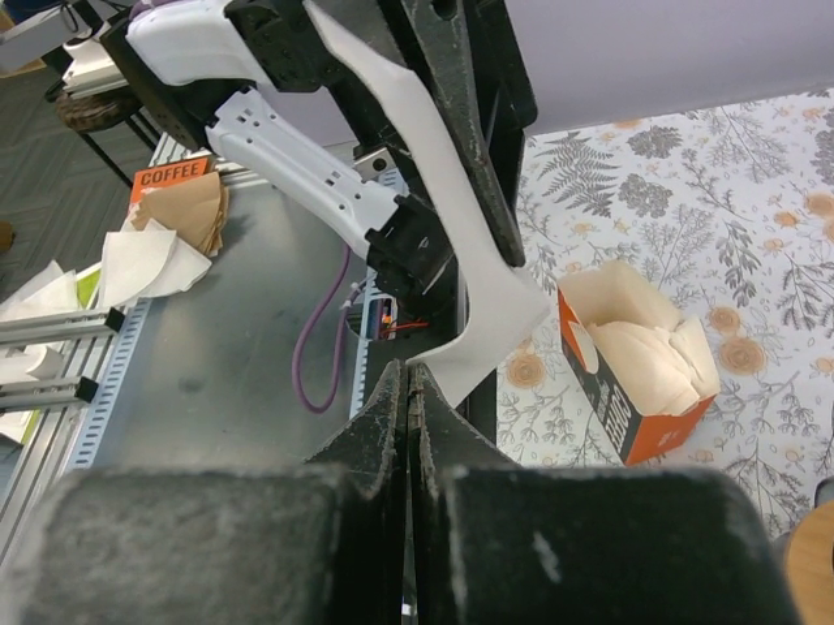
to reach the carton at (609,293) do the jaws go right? Yes
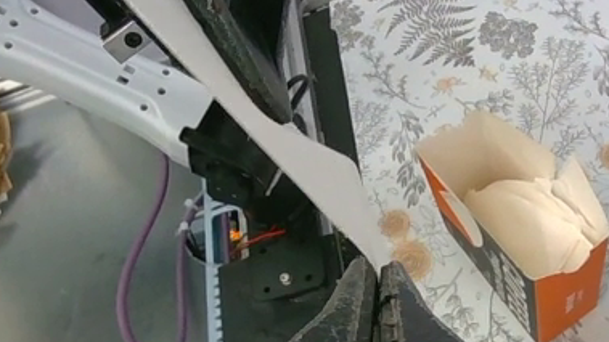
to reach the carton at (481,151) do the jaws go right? Yes
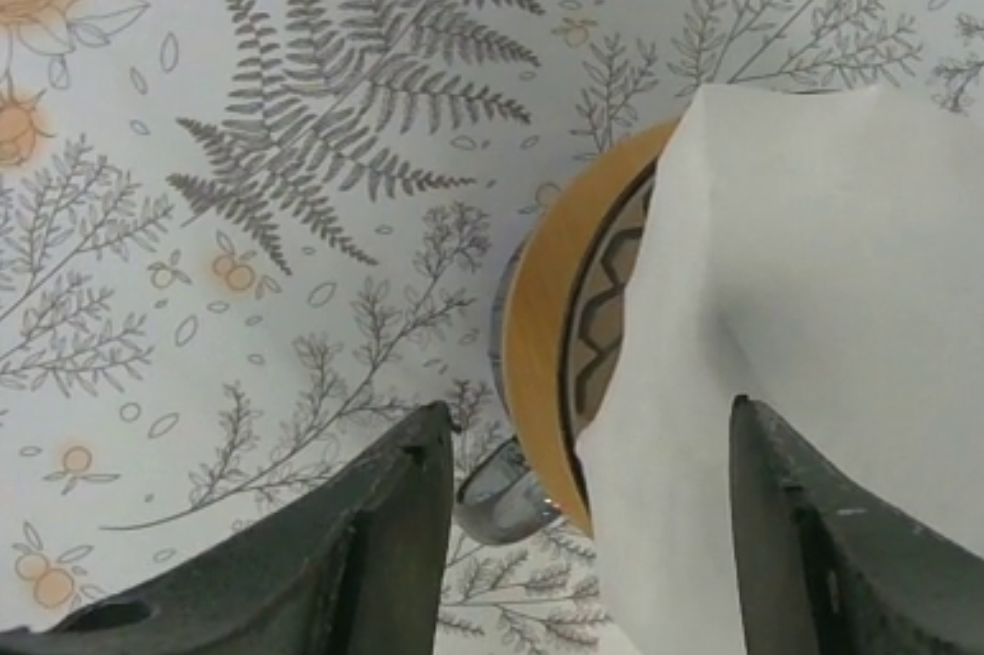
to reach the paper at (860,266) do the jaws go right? Yes
